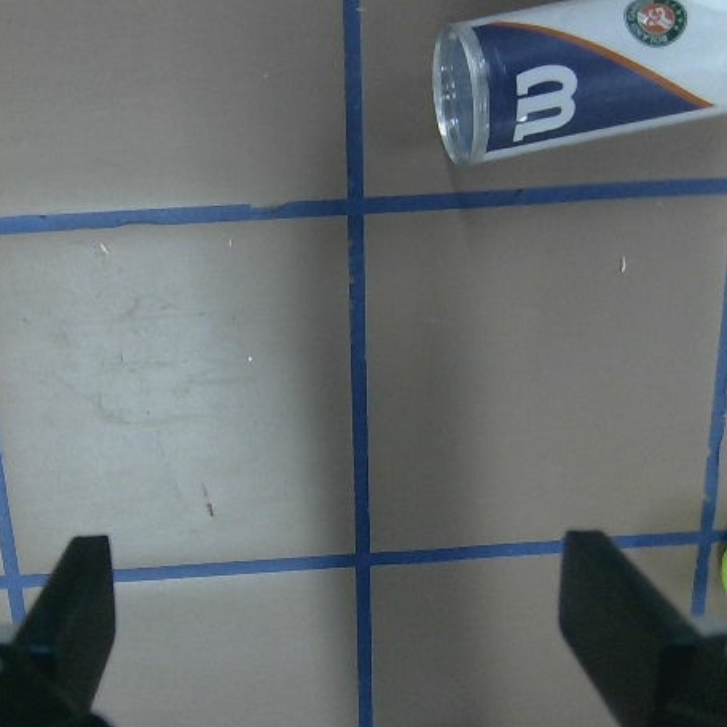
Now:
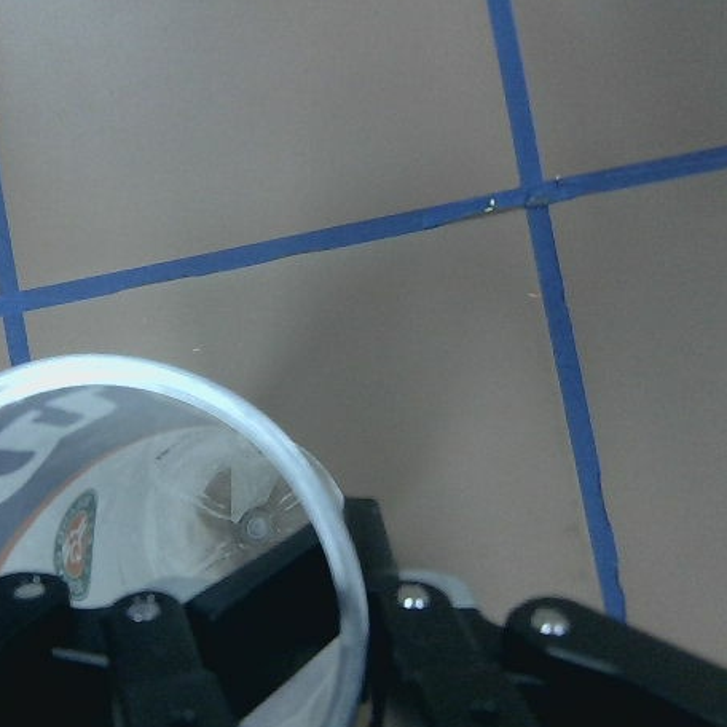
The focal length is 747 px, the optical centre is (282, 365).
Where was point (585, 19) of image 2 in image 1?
out of view
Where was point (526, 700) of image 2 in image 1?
on the gripper
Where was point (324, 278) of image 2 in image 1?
out of view
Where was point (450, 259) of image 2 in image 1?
out of view
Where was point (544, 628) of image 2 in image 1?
on the gripper
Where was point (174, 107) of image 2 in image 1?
out of view
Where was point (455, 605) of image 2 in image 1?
on the gripper
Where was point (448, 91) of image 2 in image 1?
out of view
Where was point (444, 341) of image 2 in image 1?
out of view
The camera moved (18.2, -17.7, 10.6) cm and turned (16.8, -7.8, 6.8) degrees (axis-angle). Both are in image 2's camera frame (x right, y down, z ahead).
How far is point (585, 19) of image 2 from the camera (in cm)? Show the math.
In image 1: out of view, so can't triangulate
Depth ≈ 34.0 cm
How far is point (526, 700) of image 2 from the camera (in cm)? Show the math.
In image 1: it moves with the camera, so can't triangulate
Depth ≈ 8.3 cm
